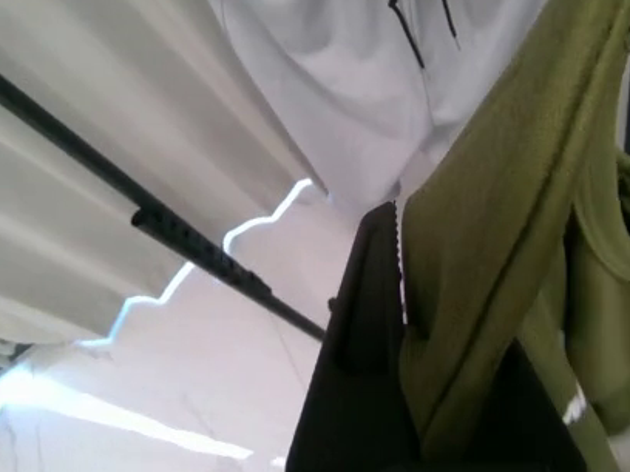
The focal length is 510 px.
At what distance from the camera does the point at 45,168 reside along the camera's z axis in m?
1.178

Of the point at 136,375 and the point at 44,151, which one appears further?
the point at 136,375

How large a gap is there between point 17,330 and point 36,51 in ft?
2.769

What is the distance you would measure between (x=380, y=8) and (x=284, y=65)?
7.65 inches

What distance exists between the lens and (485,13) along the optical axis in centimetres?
48.1

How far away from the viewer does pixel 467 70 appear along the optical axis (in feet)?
1.810

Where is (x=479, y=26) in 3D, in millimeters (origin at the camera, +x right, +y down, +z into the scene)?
(169, -214, 499)

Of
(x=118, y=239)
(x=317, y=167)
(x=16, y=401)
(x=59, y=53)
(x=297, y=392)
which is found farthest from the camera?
(x=16, y=401)

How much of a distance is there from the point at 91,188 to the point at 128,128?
0.572ft

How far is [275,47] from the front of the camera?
66.9cm

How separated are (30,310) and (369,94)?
1.178 metres

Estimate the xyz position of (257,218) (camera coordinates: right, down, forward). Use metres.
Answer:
(-0.171, -0.054, 1.556)

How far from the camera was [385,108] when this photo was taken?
27.12 inches

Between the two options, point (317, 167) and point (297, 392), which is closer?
point (317, 167)

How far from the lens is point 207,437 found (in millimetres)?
1277

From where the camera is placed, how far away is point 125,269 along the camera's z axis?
1.476 metres

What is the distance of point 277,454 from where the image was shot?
117.6 cm

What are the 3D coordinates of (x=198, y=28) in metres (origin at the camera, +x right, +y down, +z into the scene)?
(-0.234, -0.423, 1.042)

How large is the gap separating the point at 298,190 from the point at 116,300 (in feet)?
2.109

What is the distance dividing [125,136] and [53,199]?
233mm

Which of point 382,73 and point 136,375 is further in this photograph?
point 136,375

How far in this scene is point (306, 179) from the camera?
4.919ft

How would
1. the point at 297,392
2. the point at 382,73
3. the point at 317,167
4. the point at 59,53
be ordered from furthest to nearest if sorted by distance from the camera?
the point at 297,392 > the point at 59,53 > the point at 317,167 > the point at 382,73
